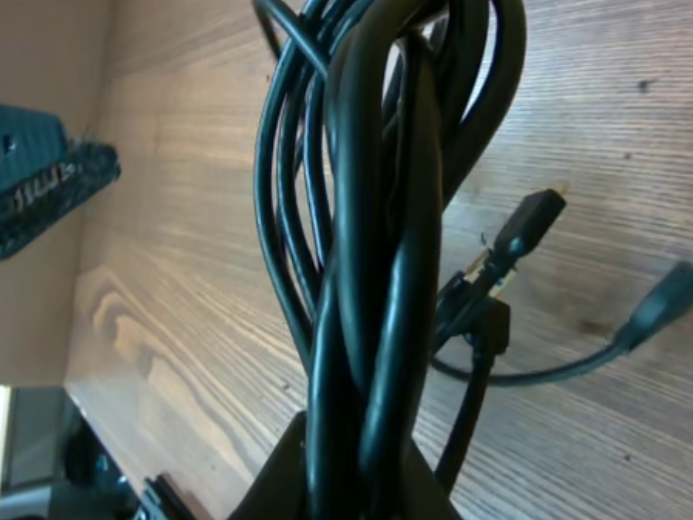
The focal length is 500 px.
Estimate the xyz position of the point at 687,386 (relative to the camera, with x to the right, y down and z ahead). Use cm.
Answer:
(14.3, 5.3, 20.6)

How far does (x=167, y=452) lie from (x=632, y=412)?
491 millimetres

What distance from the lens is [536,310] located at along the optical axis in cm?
25.6

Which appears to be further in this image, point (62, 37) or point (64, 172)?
point (62, 37)

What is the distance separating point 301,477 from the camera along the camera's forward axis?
68 millimetres

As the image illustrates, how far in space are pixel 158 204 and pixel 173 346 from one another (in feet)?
0.570

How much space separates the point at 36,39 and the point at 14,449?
192.5cm

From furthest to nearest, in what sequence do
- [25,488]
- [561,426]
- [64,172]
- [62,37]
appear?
[25,488] → [62,37] → [561,426] → [64,172]

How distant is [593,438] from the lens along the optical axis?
0.232m

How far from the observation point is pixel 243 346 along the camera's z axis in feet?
1.490

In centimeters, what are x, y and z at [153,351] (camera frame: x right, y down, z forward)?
(-22.8, 10.8, 59.4)

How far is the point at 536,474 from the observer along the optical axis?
251mm

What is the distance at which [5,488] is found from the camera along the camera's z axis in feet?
6.743

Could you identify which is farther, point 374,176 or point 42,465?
point 42,465

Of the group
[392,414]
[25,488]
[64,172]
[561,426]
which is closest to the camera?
[392,414]

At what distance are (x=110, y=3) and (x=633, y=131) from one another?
824 millimetres

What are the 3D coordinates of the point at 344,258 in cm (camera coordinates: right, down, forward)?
(0.0, 0.0, 7.2)

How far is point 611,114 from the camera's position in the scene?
23.3cm

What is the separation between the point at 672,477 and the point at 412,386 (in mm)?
203

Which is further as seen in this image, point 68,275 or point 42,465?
point 42,465

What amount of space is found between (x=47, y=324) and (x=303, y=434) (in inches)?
34.81

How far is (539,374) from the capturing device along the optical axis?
0.251 meters

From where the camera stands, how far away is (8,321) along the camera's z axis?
2.554ft
